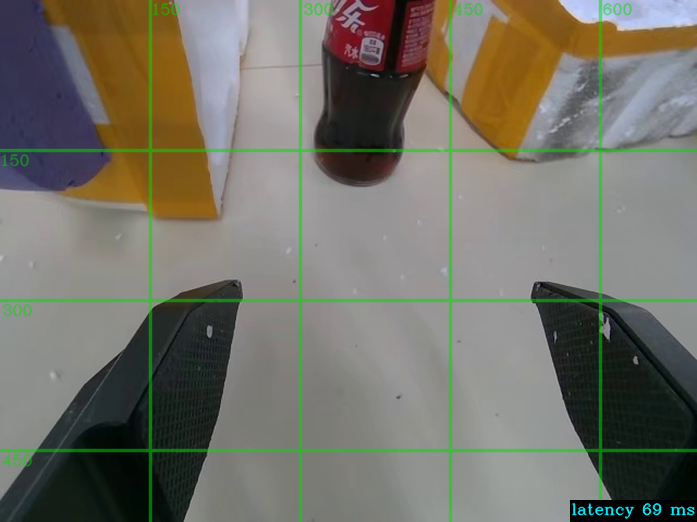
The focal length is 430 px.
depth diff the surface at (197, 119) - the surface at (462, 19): -11 centimeters
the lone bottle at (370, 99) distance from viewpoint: 22 centimeters
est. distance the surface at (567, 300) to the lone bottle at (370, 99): 17 centimeters
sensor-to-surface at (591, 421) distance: 8 centimeters
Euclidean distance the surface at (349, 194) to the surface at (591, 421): 21 centimeters
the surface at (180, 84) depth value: 17 centimeters
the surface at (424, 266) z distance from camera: 24 centimeters
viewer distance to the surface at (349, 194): 27 centimeters
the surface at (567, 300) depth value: 9 centimeters
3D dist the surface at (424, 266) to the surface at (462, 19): 19 centimeters
